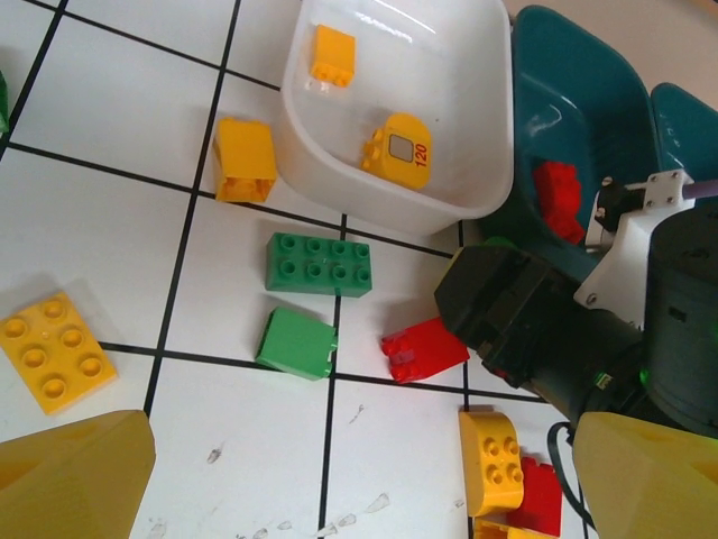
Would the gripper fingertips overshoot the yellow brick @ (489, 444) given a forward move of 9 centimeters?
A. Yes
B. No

B. No

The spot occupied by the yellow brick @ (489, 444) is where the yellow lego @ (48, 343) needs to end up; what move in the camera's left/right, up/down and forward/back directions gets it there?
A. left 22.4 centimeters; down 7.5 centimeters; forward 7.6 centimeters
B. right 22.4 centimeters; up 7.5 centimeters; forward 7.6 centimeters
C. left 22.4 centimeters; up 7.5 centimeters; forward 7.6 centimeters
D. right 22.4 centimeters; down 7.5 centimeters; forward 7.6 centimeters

D. right 22.4 centimeters; down 7.5 centimeters; forward 7.6 centimeters

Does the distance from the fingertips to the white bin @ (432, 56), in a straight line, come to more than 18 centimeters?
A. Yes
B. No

A. Yes

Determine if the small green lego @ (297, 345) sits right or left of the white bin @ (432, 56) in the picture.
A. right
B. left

B. left

